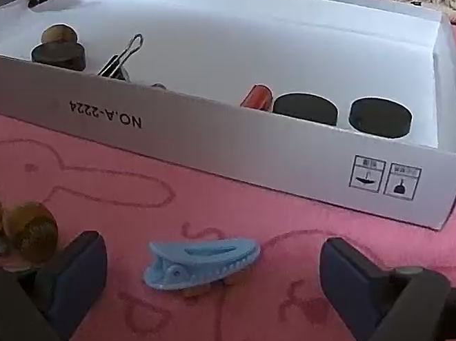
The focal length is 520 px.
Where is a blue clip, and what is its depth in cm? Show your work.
Location: (199, 264)
Endpoints: (145, 267), (256, 261)
Apparent span = √((256 − 145)² + (267 − 261)²) = 111 px
Actual span ≈ 3.6 cm
Depth = focal length × actual span ÷ apparent span = 520 × 3.6 ÷ 111 = 16.9 cm
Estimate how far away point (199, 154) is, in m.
0.214
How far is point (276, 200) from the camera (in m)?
0.204
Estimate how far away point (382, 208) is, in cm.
19.4
